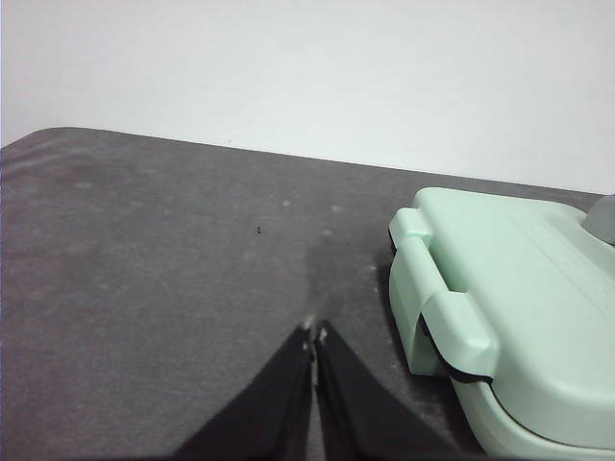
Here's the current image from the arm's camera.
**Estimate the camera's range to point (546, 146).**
I'd say 73.0 cm.

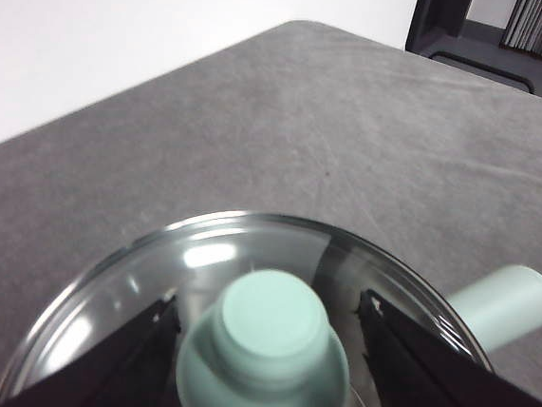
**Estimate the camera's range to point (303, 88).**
I'd say 59.6 cm.

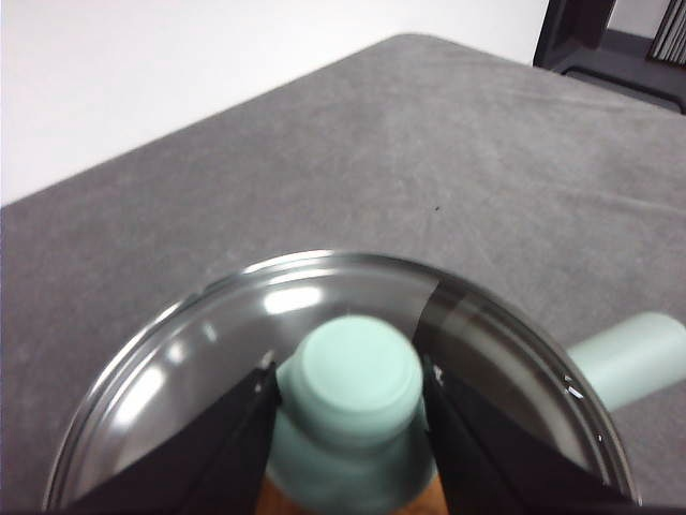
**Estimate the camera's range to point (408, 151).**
I'd say 52.2 cm.

